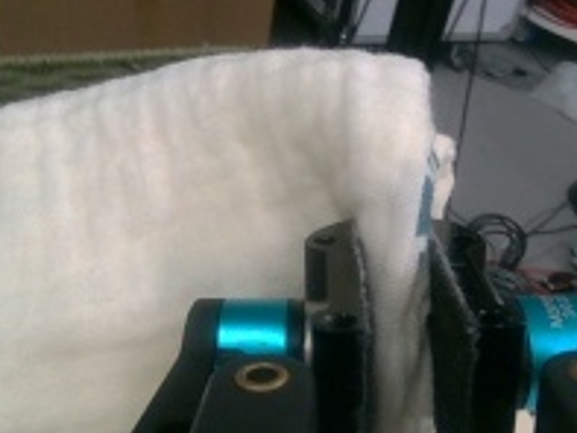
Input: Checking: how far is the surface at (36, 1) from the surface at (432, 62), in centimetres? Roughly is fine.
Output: 103 centimetres or so.
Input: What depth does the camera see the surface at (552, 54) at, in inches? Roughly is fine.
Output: Roughly 101 inches.
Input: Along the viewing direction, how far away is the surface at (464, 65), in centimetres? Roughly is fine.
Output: About 234 centimetres.
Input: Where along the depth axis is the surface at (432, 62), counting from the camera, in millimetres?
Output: It's roughly 1316 millimetres from the lens.
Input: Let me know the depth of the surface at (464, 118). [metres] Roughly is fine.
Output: Depth: 2.03 metres.
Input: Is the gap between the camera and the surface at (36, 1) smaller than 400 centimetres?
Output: yes
